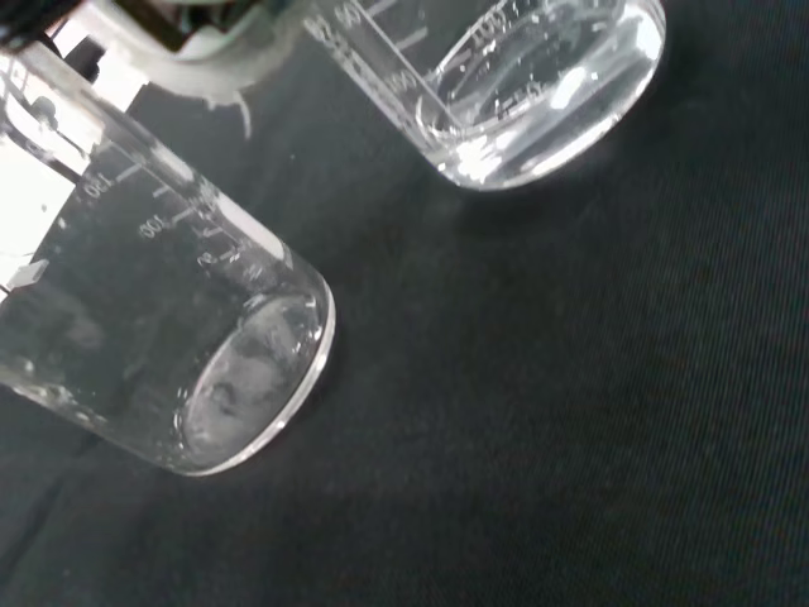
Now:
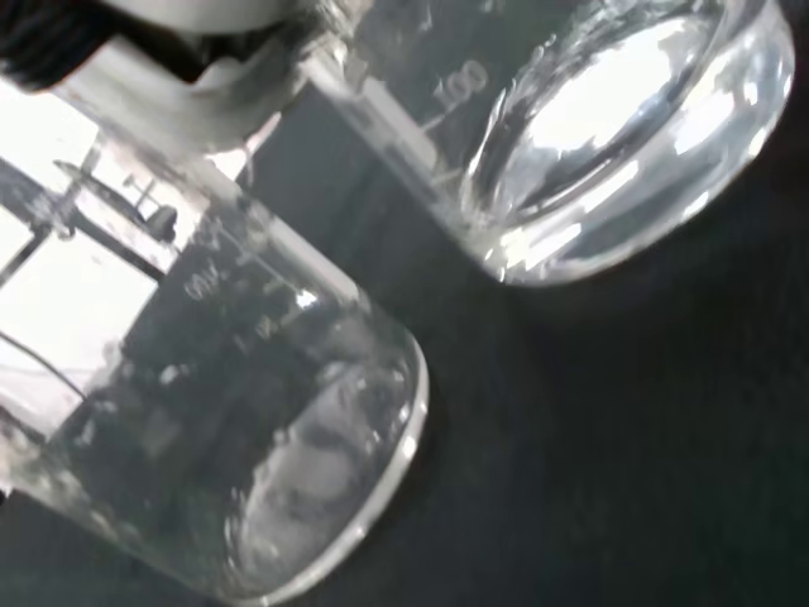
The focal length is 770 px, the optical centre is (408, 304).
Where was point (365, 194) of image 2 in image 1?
[287, 119]
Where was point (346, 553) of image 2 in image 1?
[271, 440]
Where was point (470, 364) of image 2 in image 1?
[371, 296]
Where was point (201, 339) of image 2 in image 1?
[155, 276]
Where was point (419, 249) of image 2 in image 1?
[333, 186]
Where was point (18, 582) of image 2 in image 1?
out of view
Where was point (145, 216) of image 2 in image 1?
moved
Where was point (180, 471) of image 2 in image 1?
[139, 377]
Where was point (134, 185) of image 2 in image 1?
moved
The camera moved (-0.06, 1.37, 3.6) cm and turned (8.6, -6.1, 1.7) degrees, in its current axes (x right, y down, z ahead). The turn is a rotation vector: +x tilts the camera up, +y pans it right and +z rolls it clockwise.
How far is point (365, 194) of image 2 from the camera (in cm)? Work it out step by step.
Same point in image 1: (287, 119)
Lens distortion: small
Corrected for the turn = (287, 119) rotated by (-8.6, 6.1, -1.7) degrees = (368, 242)
Parallax in y = 242 − 194 = 48 px
Pixels from centre = 242 − 304 = -62 px
Depth = (focal length × move down − pixels from centre × move ahead) ÷ parallax = (770 × 1.37 − (-62) × 3.6) ÷ 48 = (1054.9 − (-223.2)) ÷ 48 = 1278.1 ÷ 48 = 26.6 cm
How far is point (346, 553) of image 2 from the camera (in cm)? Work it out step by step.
Same point in image 1: (271, 440)
Lens distortion: small
Corrected for the turn = (271, 440) rotated by (-8.6, 6.1, -1.7) degrees = (357, 564)
Parallax in x = 357 − 346 = 11 px
Pixels from centre = 357 − 408 = -51 px
Depth = (focal length × move right − pixels from centre × move ahead) ÷ parallax = (770 × (-0.06) − (-51) × 3.6) ÷ 11 = (-46.2 − (-183.6)) ÷ 11 = 137.4 ÷ 11 = 12.5 cm
